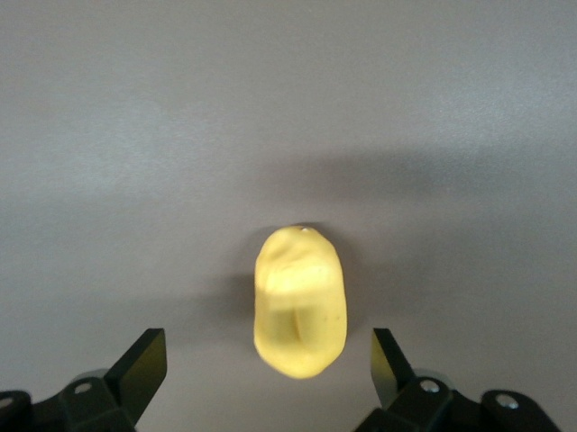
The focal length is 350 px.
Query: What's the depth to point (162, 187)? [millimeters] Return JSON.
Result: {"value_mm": 223}
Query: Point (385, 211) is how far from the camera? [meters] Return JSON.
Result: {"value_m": 0.223}
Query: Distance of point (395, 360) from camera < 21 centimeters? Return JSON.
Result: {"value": true}
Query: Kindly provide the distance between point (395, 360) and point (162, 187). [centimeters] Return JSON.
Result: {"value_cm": 17.1}
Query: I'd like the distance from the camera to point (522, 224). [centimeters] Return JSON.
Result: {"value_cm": 22.4}
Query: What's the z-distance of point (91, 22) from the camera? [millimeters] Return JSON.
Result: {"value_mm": 208}
